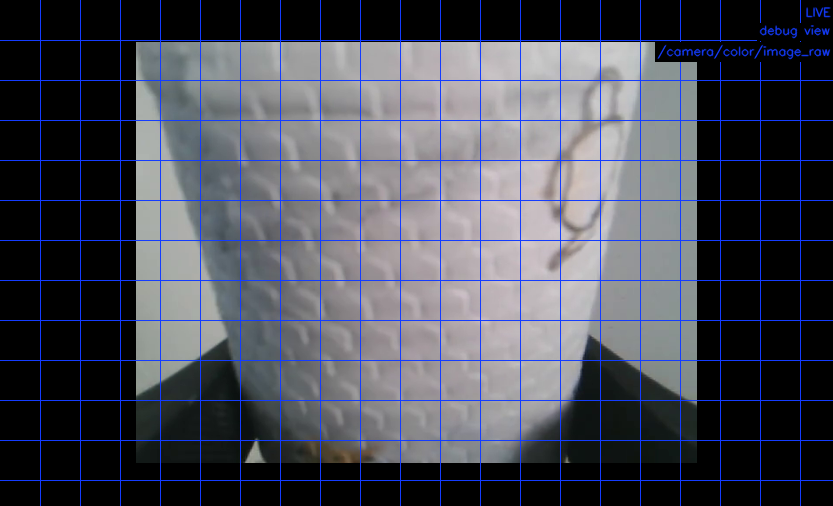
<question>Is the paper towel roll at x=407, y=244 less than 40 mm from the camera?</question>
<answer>No</answer>
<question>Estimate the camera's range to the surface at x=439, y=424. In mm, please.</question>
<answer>69 mm</answer>
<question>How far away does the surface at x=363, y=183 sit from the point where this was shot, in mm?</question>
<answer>54 mm</answer>
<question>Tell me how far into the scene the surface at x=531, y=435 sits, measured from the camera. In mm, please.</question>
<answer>79 mm</answer>
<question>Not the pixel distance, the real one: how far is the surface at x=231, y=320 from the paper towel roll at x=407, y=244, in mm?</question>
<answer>34 mm</answer>
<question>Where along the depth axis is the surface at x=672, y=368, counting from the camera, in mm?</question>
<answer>360 mm</answer>
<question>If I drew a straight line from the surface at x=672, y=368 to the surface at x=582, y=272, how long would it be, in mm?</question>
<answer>362 mm</answer>
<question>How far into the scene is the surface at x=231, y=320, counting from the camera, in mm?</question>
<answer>71 mm</answer>
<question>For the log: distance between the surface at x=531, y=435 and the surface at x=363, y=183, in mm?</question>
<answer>57 mm</answer>
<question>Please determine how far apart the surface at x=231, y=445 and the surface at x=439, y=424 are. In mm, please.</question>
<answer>42 mm</answer>
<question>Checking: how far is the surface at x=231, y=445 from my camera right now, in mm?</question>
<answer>83 mm</answer>
